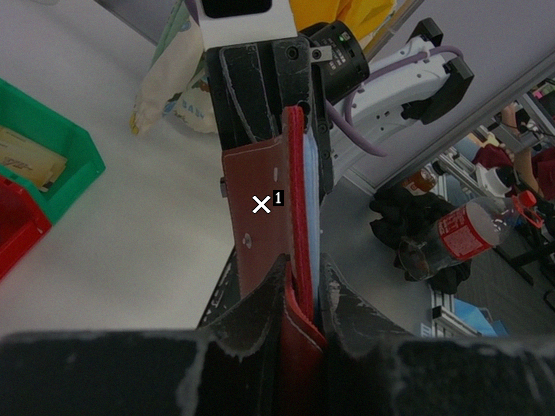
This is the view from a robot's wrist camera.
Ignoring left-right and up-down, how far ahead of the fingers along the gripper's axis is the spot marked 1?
About 0.9 inches.
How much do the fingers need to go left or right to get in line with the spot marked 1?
Left: 0.7 inches.
